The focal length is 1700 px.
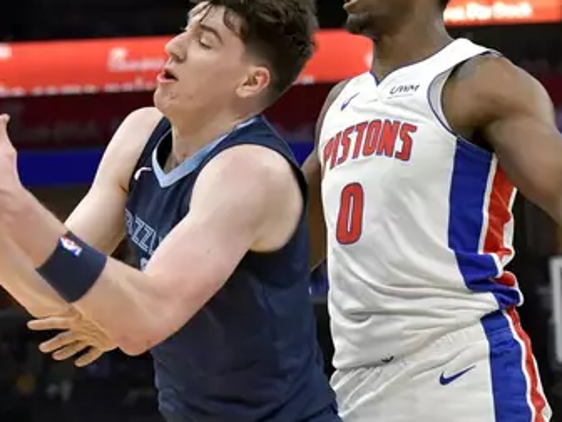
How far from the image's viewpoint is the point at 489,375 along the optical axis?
13.5 ft

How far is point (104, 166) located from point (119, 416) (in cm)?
1590

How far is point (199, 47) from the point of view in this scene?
3.83 m

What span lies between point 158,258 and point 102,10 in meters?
17.6

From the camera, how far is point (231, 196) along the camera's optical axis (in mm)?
3534

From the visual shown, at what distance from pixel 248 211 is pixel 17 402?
1662cm

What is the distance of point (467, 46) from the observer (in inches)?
173

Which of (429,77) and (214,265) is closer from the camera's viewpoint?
(214,265)

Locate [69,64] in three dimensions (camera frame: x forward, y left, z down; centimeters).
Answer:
(1882, 235, -163)

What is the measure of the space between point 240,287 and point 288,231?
16 cm

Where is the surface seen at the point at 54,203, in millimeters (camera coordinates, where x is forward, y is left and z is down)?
(21313, 2851, -95)

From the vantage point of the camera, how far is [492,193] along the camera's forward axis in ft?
13.9

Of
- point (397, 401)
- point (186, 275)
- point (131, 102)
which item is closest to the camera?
point (186, 275)

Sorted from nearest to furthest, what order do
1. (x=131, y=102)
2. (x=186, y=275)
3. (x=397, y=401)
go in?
(x=186, y=275) < (x=397, y=401) < (x=131, y=102)

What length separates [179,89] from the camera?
378 cm

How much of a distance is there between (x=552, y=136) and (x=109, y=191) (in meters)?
1.06

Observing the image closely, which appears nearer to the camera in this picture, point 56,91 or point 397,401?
point 397,401

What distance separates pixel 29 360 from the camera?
20.4 m

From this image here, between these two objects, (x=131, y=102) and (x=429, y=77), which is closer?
(x=429, y=77)

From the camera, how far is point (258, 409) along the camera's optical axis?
3.69 m

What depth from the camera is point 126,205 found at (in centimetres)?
398

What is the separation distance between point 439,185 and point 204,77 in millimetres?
711

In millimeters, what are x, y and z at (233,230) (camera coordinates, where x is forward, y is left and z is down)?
(3499, 98, 40)
